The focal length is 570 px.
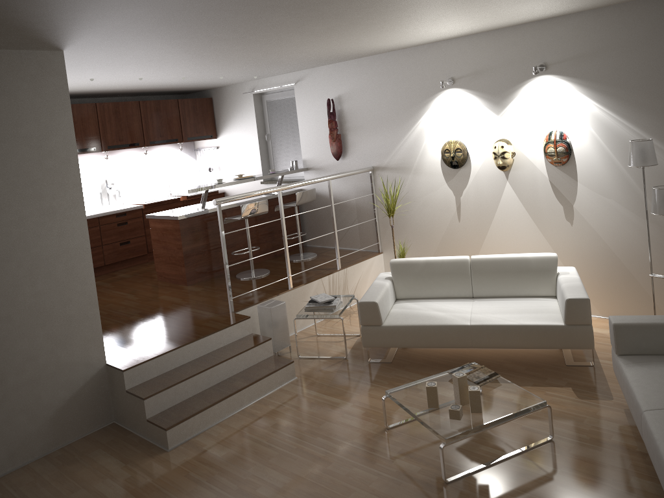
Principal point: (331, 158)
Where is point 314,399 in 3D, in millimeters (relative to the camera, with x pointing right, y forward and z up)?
(-135, 4294, -1827)

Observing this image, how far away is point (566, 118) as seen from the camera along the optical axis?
525 centimetres

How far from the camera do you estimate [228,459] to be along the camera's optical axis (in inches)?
143

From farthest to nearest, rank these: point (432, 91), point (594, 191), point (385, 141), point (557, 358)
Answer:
point (385, 141) > point (432, 91) > point (594, 191) > point (557, 358)

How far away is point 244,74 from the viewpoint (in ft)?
23.5

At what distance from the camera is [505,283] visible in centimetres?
492

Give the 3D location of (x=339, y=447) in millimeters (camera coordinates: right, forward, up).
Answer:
(48, 3624, -1844)

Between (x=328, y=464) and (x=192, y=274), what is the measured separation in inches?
132

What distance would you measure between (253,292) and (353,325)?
42.3 inches

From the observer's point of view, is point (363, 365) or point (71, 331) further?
point (363, 365)

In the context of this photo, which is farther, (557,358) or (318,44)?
(318,44)

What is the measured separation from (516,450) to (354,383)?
1.45m

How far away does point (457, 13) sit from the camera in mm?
4423

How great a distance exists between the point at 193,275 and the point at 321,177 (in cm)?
183

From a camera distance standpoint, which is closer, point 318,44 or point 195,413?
point 195,413

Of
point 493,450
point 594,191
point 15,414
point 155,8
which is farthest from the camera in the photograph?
point 594,191

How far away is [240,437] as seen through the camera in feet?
12.7

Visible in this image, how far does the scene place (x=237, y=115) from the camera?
27.5 feet

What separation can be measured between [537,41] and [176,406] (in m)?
4.39

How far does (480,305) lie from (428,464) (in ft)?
5.51

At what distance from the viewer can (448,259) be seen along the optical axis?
16.8 feet

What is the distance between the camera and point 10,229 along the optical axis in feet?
12.6

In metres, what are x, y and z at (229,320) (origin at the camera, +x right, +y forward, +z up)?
(-0.89, 4.98, -1.42)
